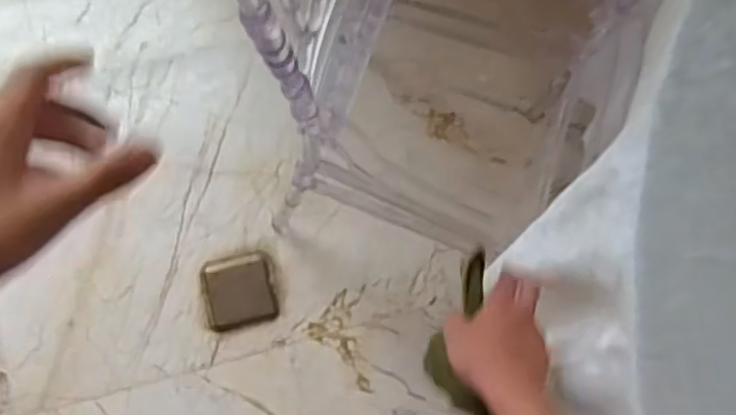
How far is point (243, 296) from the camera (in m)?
1.276
